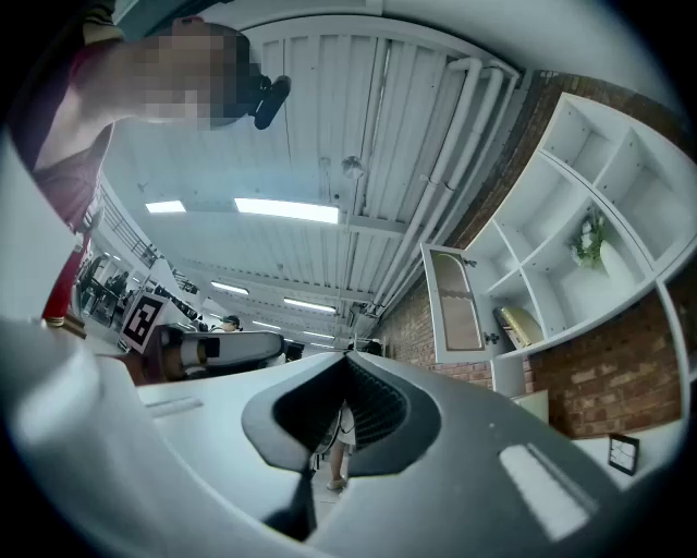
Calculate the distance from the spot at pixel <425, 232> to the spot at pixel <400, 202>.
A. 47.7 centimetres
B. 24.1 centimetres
A.
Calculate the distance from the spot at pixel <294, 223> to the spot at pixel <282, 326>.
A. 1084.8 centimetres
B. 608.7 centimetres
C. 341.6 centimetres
C.
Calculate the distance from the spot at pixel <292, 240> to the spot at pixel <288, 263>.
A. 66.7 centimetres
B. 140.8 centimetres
A.
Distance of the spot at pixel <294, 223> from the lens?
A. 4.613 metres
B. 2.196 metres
B.
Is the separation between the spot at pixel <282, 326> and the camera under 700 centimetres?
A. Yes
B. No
A.
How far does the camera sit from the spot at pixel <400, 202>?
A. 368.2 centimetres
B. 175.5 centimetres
B.
